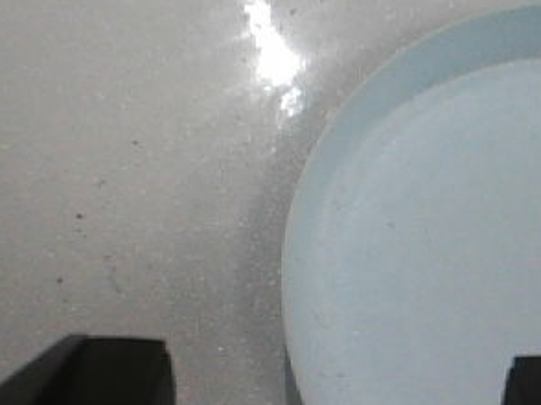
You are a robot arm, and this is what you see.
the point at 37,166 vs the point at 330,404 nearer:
The point at 330,404.
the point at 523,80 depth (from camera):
303 millimetres.
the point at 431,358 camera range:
270 millimetres.
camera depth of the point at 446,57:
299 millimetres.
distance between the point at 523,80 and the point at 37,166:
164 millimetres.
